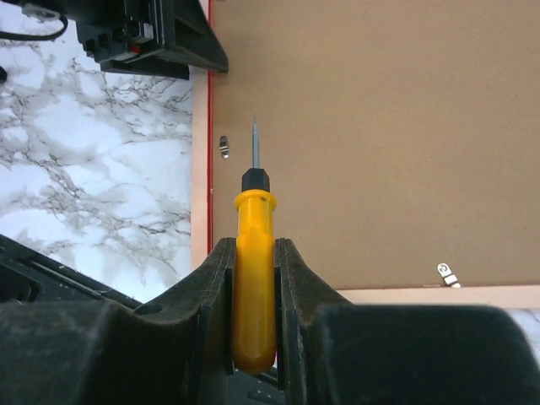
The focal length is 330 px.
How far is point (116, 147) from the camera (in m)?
0.353
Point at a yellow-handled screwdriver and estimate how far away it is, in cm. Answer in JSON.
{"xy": [254, 301], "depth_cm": 11.0}
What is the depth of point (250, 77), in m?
0.319
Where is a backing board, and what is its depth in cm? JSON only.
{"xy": [396, 109], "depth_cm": 28.1}
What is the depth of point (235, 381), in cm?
28.0
